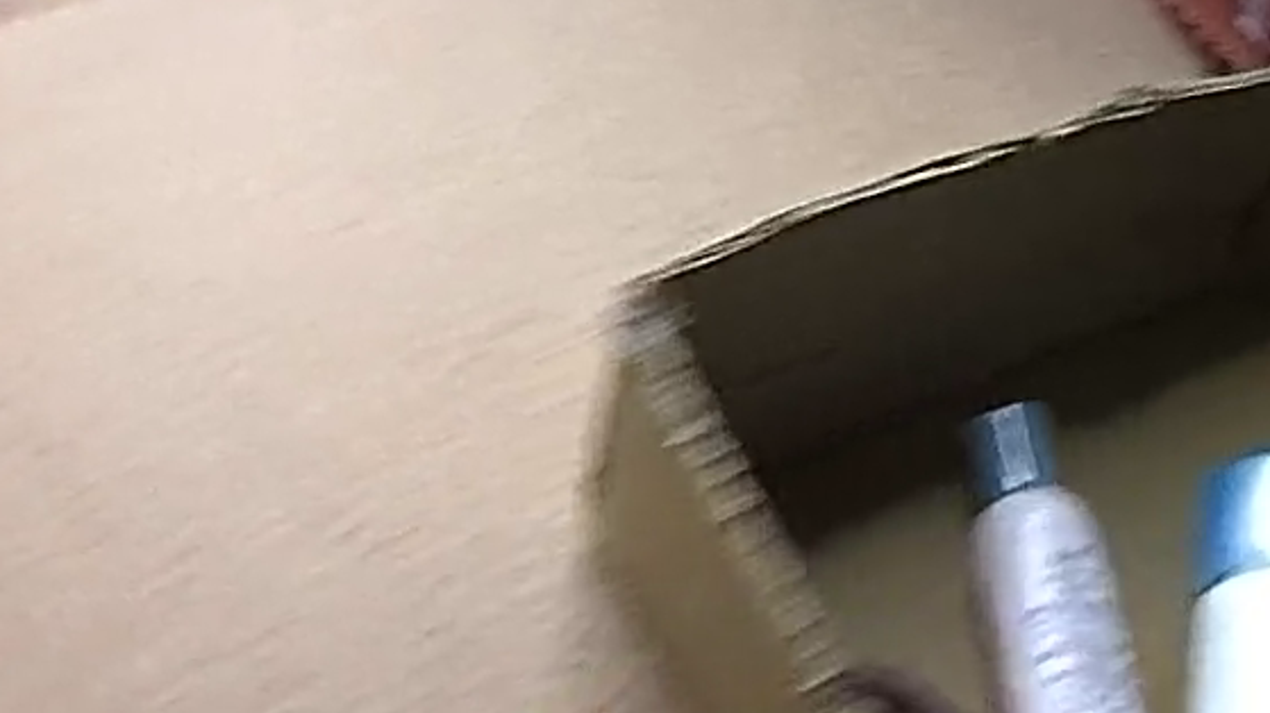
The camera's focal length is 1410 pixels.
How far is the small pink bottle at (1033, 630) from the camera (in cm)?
23.3
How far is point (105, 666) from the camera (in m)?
0.205
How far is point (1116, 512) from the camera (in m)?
0.262
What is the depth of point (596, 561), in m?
0.238
